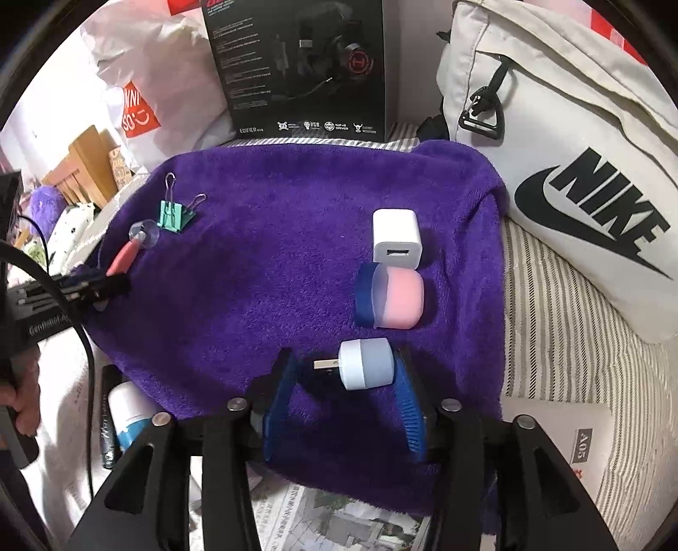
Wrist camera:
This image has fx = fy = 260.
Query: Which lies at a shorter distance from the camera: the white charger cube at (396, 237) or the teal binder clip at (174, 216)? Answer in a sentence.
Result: When the white charger cube at (396, 237) and the teal binder clip at (174, 216) are compared by distance to the camera, the closer is the white charger cube.
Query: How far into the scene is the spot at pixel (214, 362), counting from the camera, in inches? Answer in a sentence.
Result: From the viewpoint of this photo, the spot at pixel (214, 362) is 5.3in away.
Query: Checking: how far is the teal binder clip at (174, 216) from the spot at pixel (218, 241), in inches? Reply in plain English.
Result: Straight-line distance, the teal binder clip at (174, 216) to the spot at pixel (218, 241): 2.5in.
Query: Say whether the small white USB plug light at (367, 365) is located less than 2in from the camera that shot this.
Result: No
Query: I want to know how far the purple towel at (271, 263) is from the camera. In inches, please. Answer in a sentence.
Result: The purple towel at (271, 263) is at a depth of 6.7in.
